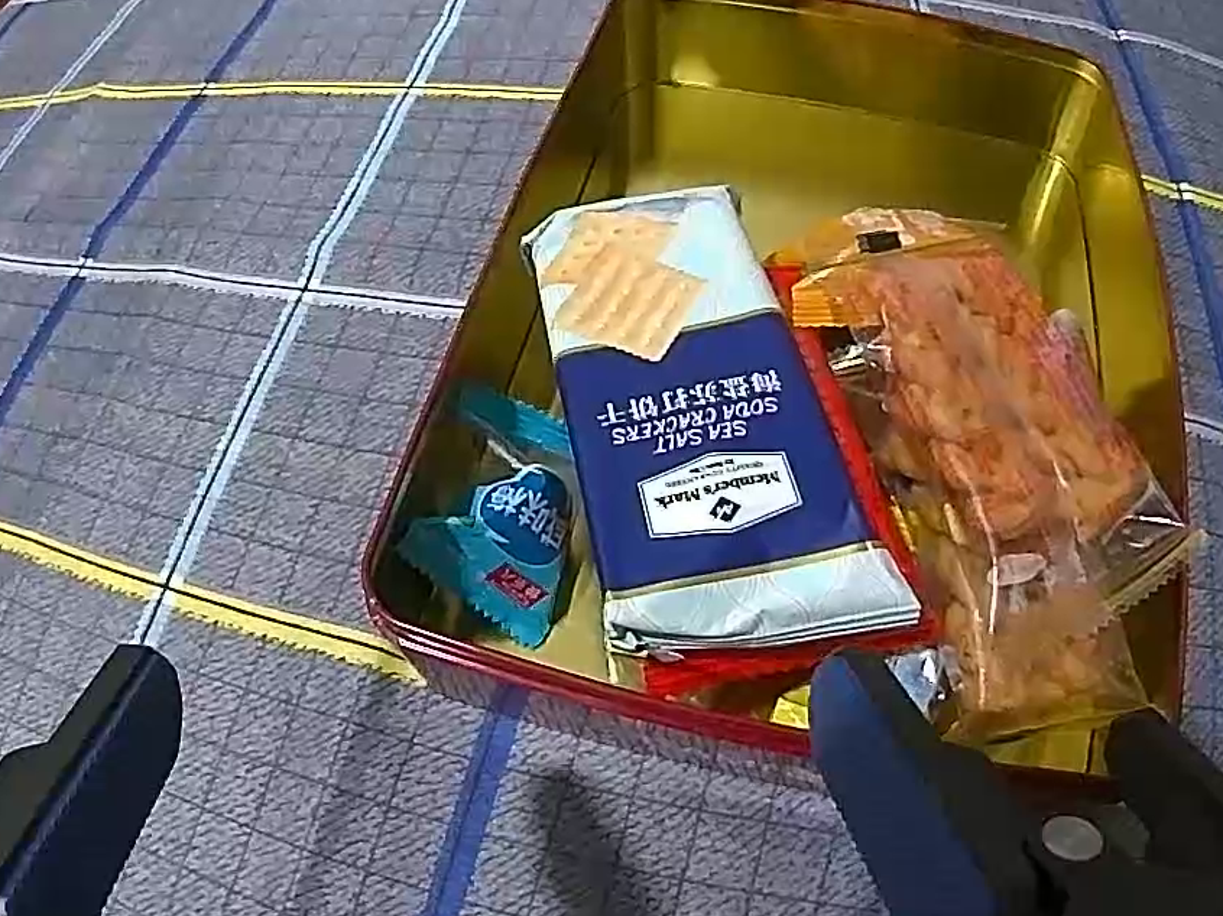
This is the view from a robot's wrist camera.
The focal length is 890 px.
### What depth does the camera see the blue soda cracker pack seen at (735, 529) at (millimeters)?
159 millimeters

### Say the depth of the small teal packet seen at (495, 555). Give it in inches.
8.0 inches

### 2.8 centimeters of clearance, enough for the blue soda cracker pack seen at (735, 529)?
nope

